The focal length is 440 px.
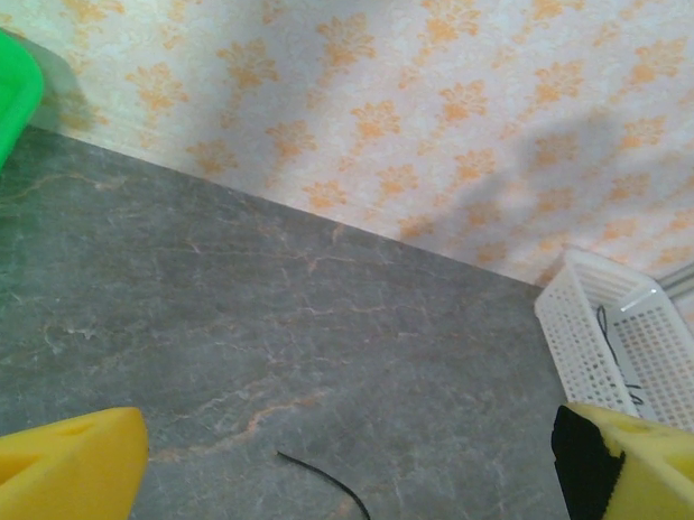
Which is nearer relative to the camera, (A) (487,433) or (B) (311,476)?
(B) (311,476)

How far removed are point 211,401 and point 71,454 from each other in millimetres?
341

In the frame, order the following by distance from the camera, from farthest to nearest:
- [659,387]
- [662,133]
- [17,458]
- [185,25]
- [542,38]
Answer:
1. [659,387]
2. [662,133]
3. [542,38]
4. [185,25]
5. [17,458]

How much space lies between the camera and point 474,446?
51.0 cm

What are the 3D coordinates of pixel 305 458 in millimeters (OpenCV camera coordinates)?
(-39, 184, 405)

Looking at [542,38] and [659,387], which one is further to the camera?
[659,387]

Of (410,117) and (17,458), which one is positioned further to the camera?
(410,117)

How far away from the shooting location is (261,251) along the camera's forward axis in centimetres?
50.9

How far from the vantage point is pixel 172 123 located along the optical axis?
1.524 feet

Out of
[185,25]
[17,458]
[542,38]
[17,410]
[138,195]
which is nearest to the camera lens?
[17,458]

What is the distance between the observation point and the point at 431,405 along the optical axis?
511mm

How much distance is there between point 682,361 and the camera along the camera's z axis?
0.700 metres

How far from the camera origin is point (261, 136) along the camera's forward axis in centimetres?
48.5

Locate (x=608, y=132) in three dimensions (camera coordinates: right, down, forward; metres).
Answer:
(0.301, -0.147, 0.510)

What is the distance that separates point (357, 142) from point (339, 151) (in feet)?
0.077

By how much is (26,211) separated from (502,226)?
22.49 inches

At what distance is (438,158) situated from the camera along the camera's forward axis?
1.731 ft

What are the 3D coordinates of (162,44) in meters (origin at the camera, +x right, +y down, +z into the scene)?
(-0.168, -0.196, 0.397)

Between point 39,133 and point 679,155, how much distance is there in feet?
2.405

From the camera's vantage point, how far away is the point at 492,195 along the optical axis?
1.915 feet

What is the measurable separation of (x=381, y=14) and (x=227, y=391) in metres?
0.367

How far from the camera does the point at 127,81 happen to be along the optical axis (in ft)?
1.390

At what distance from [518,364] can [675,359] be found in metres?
0.295
